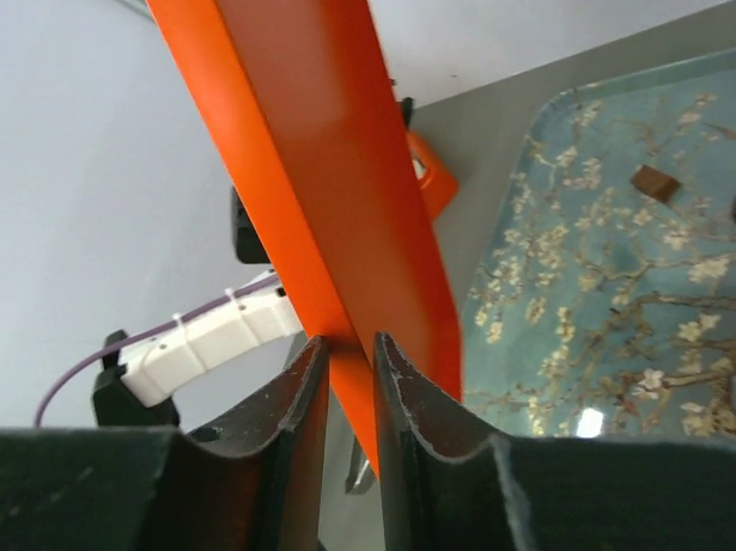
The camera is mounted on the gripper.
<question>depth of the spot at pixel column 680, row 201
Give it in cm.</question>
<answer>around 40.0 centimeters</answer>
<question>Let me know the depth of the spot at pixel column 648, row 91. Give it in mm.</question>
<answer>around 466 millimeters</answer>
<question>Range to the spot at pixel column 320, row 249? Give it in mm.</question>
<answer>around 132 millimeters</answer>
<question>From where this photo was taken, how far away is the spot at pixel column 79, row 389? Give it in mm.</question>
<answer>around 825 millimeters</answer>
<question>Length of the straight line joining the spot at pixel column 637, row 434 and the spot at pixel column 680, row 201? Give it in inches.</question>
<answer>around 7.8 inches</answer>
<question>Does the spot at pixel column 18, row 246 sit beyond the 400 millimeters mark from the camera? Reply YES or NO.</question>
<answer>YES</answer>
